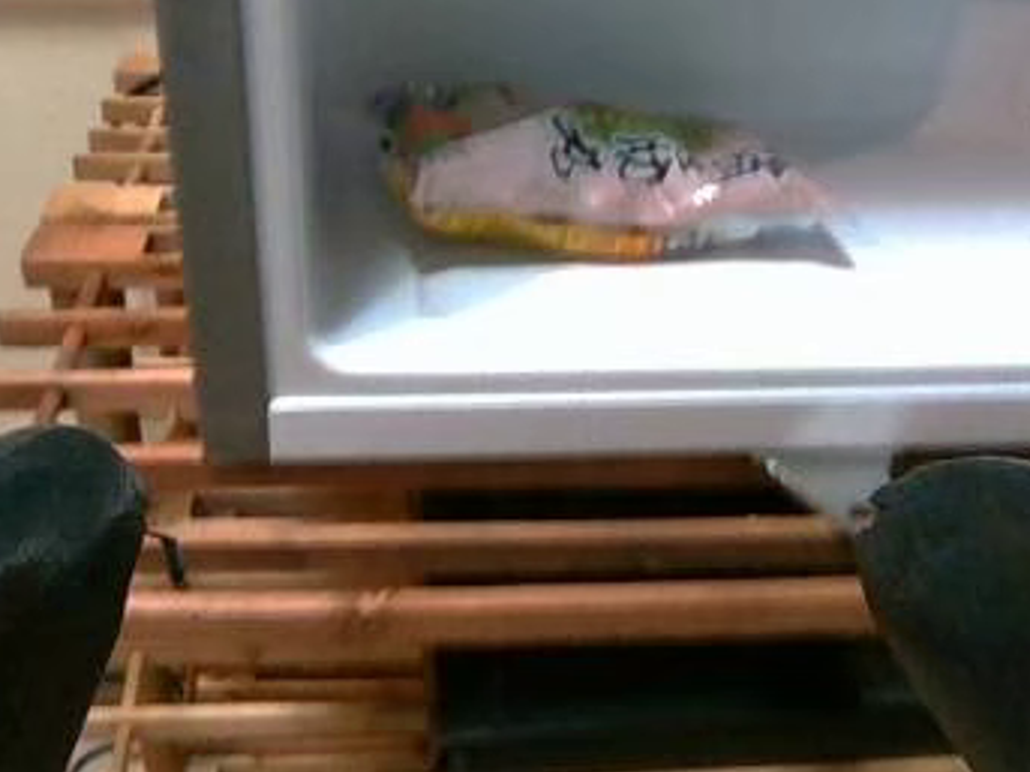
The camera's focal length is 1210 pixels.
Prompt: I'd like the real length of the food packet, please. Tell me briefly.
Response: Roughly 16.4 cm.

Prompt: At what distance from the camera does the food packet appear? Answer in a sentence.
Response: It's roughly 43.2 cm from the lens.

